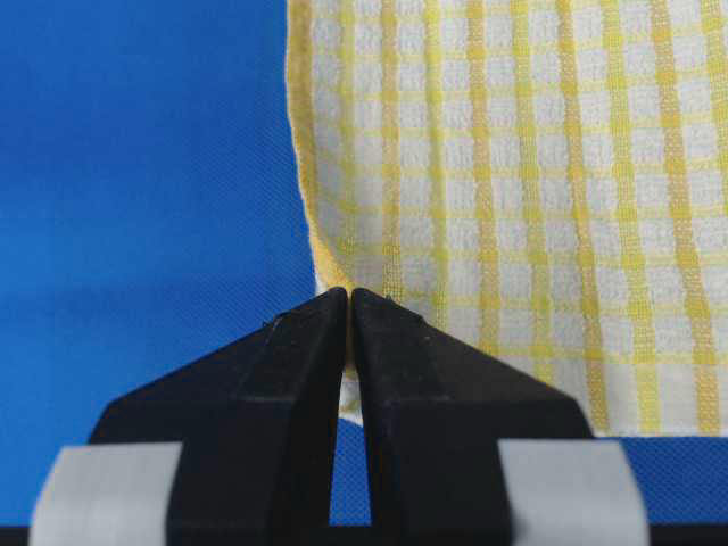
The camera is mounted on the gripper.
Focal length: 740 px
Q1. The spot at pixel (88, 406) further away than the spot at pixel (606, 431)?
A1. Yes

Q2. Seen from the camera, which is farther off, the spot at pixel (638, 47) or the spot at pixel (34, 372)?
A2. spot at pixel (34, 372)

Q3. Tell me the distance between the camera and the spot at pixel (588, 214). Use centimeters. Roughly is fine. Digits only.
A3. 20

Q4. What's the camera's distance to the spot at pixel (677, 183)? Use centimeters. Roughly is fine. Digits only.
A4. 20

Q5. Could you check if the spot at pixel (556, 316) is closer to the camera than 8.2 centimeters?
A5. No

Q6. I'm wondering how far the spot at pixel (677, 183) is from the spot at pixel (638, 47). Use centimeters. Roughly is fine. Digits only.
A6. 4

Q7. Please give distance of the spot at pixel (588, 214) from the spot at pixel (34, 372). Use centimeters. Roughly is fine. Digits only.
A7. 18

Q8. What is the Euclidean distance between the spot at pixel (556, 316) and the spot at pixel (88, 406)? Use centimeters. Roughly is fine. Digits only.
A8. 14

